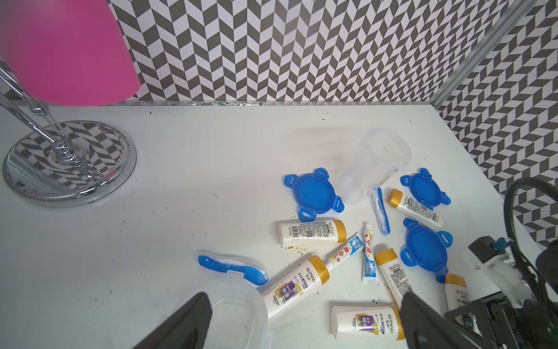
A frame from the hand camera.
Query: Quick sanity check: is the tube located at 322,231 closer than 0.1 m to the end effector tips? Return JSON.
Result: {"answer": false}
